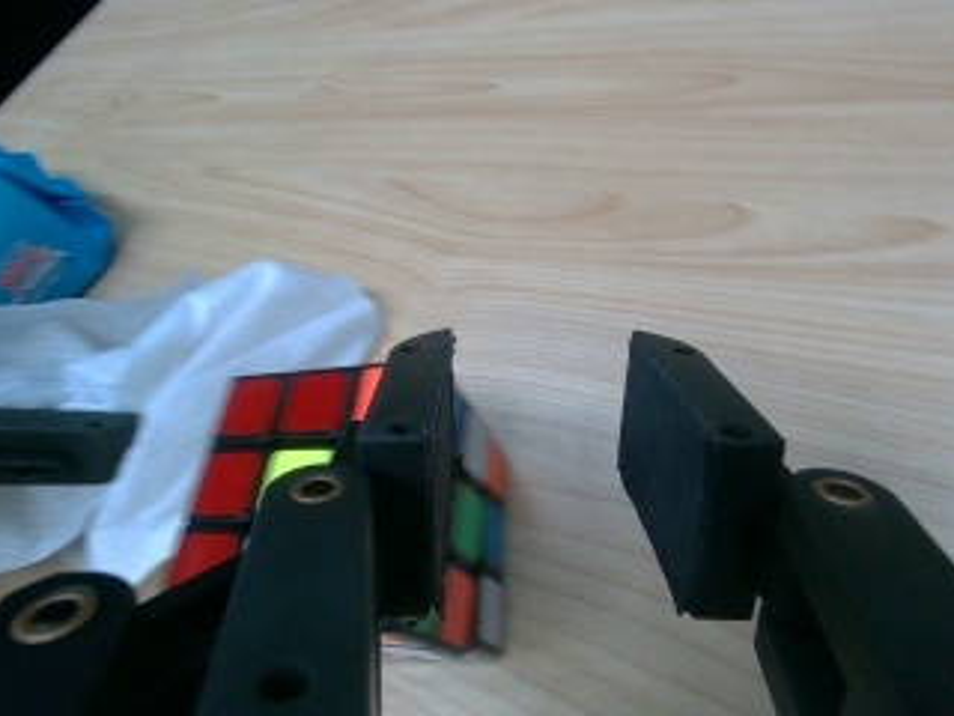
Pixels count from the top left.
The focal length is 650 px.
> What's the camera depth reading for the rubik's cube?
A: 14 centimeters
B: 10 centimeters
A
